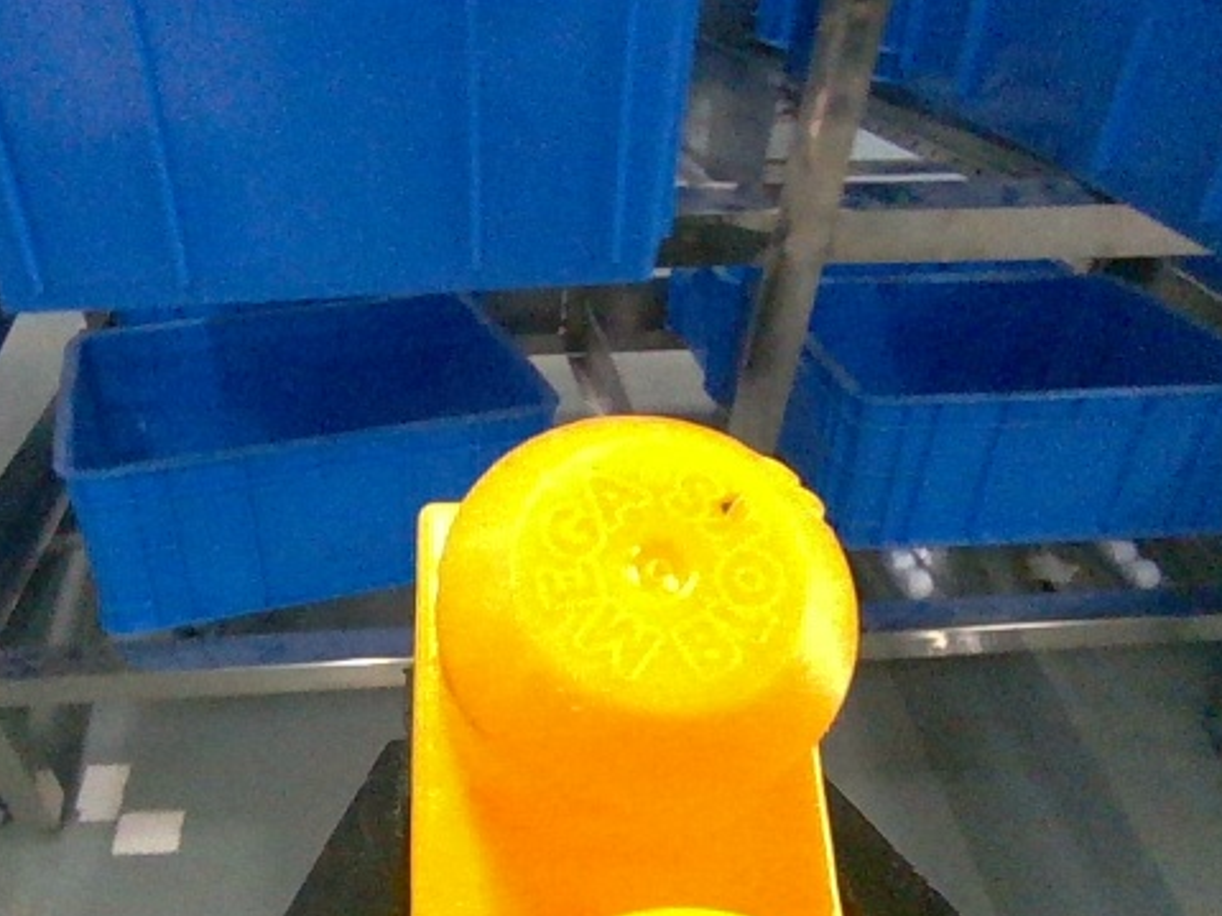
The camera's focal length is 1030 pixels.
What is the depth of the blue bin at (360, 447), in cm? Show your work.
Actual span ~ 41.5 cm
Edge pixels: (70, 489), (552, 420)
Span in pixels = sqrt((552 - 70)**2 + (489 - 420)**2) = 487 px
Distance = focal length * actual span / span in pixels = 1030 * 41.5 / 487 = 87.8 cm
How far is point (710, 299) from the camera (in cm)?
127.7
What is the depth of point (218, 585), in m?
0.927
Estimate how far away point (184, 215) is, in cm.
47.7
